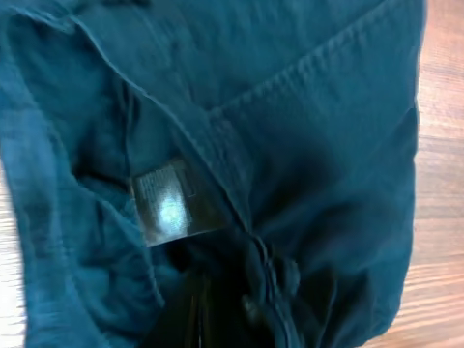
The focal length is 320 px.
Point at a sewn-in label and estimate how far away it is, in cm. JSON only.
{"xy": [166, 197], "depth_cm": 17.4}
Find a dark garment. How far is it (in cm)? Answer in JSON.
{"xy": [258, 88], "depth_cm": 15.2}
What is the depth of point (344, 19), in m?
0.149
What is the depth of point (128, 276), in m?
0.195
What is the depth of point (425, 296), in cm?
32.1
